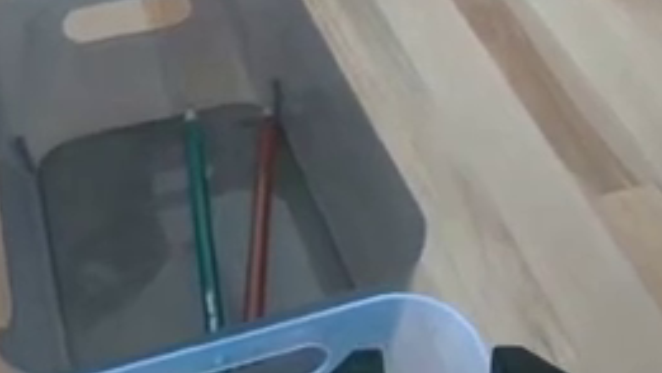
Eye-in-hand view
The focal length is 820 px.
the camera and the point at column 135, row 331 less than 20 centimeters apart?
no
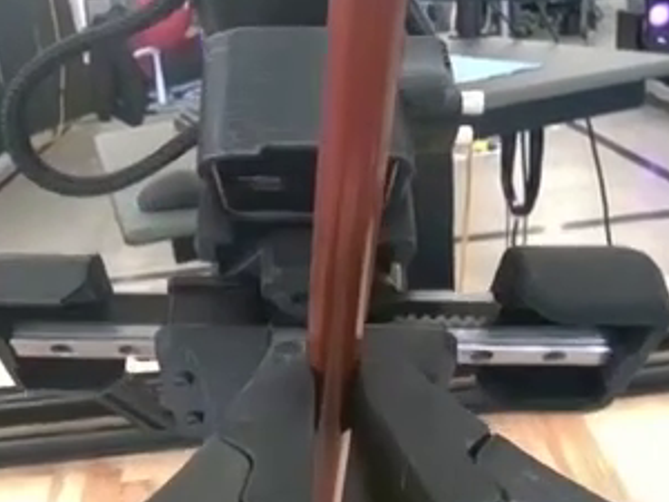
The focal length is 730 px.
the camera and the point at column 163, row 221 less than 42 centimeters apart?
no
